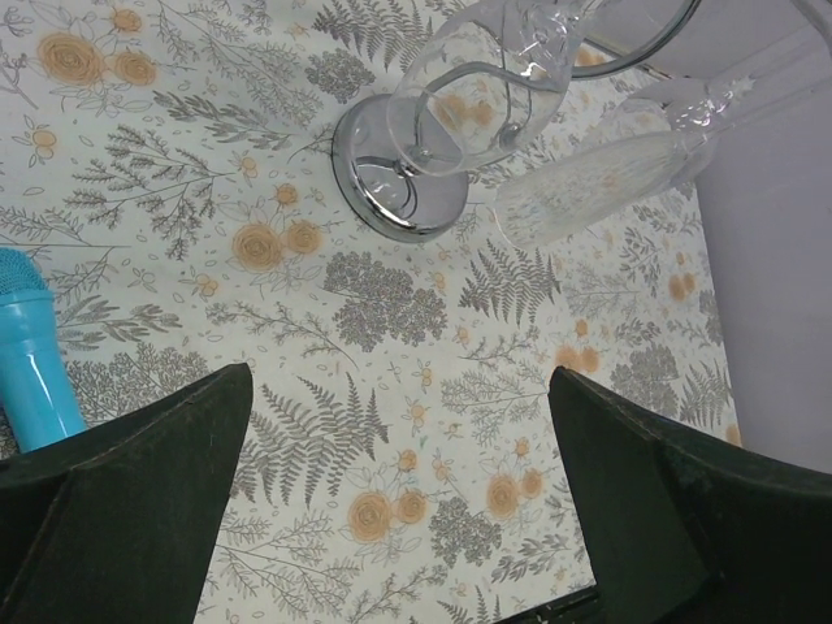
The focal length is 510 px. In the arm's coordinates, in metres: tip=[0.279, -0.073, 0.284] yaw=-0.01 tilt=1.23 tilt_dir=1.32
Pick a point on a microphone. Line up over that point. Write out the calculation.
Microphone: at (39, 402)
Going straight down, the gripper lands at: (200, 426)
Offset right in the image ≈ -0.096 m
Offset up in the image ≈ 0.008 m
Image right, in the arm's axes = (cos(yaw), sin(yaw)) = (cos(-0.01), sin(-0.01)) = (1.000, -0.010)
Image up, in the arm's axes = (-sin(yaw), cos(yaw)) = (0.010, 1.000)
Move = offset right × image right + offset up × image up = -0.096 × (1.000, -0.010) + 0.008 × (0.010, 1.000) = (-0.096, 0.009) m
Target = tip + move = (0.279, -0.073) + (-0.096, 0.009) = (0.183, -0.064) m
Distance to move = √((-0.096)² + 0.009²) = 0.096 m
Already lined up (within 0.02 m)? 0.096 ≥ 0.02, so no
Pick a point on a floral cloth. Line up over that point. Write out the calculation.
Floral cloth: at (195, 239)
Going straight down, the gripper lands at: (200, 426)
Offset right in the image ≈ -0.020 m
Offset up in the image ≈ 0.137 m
Image right, in the arm's axes = (cos(yaw), sin(yaw)) = (cos(-0.01), sin(-0.01)) = (1.000, -0.010)
Image up, in the arm's axes = (-sin(yaw), cos(yaw)) = (0.010, 1.000)
Move = offset right × image right + offset up × image up = -0.020 × (1.000, -0.010) + 0.137 × (0.010, 1.000) = (-0.019, 0.137) m
Target = tip + move = (0.279, -0.073) + (-0.019, 0.137) = (0.260, 0.064) m
Distance to move = √((-0.019)² + 0.137²) = 0.138 m
Already lined up (within 0.02 m)? 0.138 ≥ 0.02, so no
